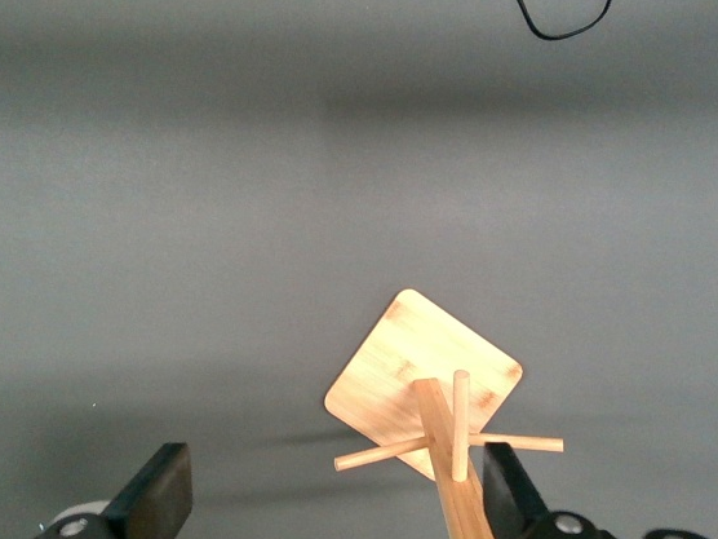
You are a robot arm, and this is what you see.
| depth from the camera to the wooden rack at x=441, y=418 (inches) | 16.7 |
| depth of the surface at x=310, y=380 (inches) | 21.6 |
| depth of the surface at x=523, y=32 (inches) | 20.6 |
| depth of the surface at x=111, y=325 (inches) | 21.6 |
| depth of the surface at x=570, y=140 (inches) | 20.8 |
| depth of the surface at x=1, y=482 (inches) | 22.2 |
